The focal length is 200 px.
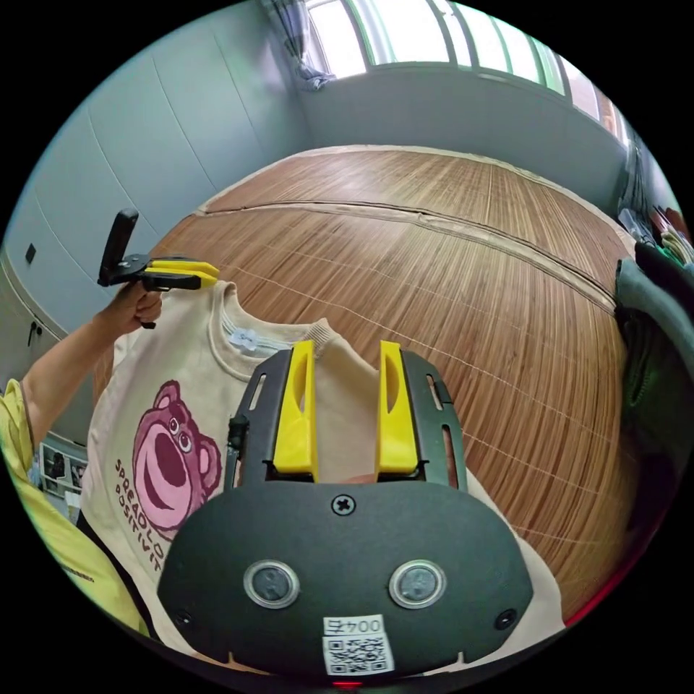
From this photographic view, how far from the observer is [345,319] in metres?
0.194

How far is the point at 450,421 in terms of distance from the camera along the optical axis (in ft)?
0.233

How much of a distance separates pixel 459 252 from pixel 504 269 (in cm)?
6.0

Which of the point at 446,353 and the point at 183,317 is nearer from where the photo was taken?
the point at 446,353

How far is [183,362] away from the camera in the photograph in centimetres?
21.0

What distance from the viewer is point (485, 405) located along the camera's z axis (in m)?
0.134

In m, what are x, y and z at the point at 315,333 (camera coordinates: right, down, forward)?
(-0.028, -0.016, 0.173)

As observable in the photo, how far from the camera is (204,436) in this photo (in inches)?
6.37

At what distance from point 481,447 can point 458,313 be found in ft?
0.397

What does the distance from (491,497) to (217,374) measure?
0.910ft

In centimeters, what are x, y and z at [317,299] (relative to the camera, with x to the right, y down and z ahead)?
(-3.3, -5.7, 21.2)

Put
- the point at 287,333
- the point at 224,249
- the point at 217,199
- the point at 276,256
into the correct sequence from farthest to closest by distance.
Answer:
the point at 217,199 → the point at 224,249 → the point at 276,256 → the point at 287,333

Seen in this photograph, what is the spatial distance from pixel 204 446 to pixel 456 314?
10.96 inches

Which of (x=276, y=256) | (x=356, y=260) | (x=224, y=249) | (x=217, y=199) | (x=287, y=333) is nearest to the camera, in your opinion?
(x=287, y=333)

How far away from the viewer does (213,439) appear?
15.9cm

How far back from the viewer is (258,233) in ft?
1.053

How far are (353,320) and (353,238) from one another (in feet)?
0.464

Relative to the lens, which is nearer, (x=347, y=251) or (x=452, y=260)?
(x=452, y=260)

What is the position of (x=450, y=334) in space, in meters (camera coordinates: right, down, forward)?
(0.092, -0.016, 0.166)

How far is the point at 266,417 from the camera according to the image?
73 mm

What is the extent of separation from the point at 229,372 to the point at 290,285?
124 millimetres

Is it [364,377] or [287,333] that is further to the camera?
[287,333]

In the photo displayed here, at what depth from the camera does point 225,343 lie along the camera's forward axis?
205mm
